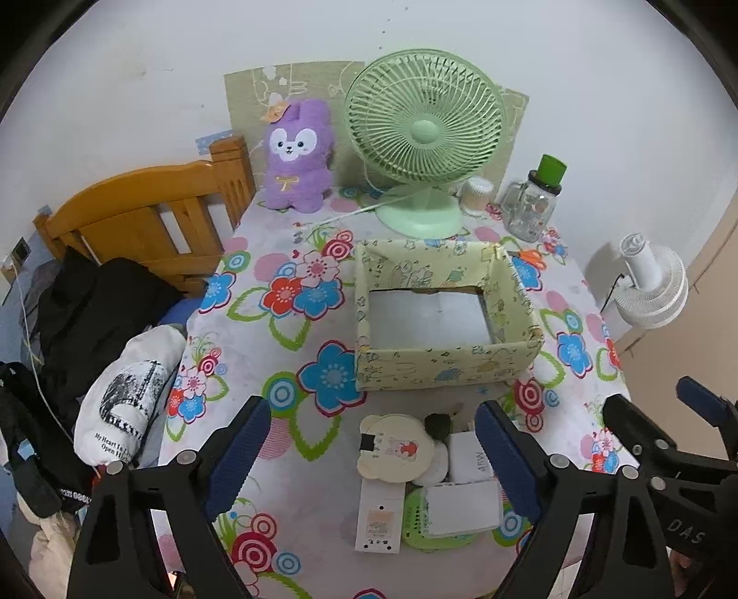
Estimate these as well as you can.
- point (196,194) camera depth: 51.7 centimeters
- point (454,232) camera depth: 50.2 centimeters
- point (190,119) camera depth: 39.6 centimeters
